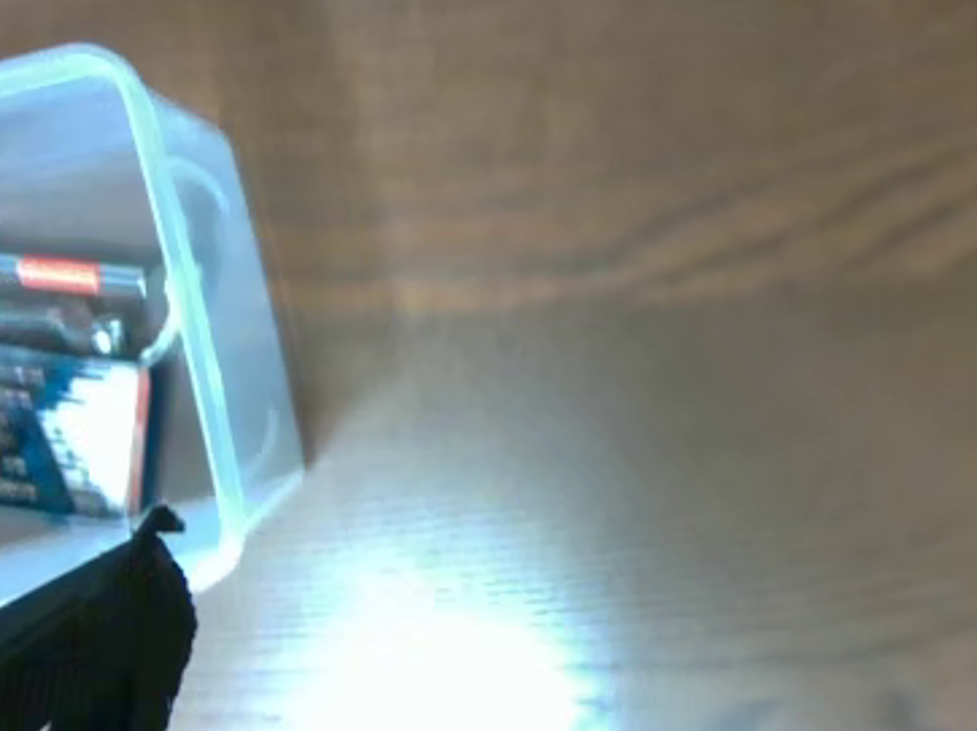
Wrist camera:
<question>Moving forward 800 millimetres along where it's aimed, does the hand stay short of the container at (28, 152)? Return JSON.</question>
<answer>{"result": false}</answer>
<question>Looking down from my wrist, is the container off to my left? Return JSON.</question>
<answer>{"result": true}</answer>
